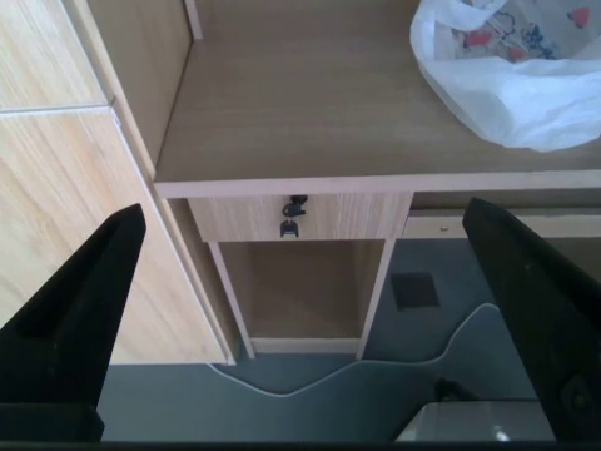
point (267,326) depth (from camera):
96.6 cm
depth of point (451,362):
105.5 cm
point (93,139) camera range:
42.3 cm
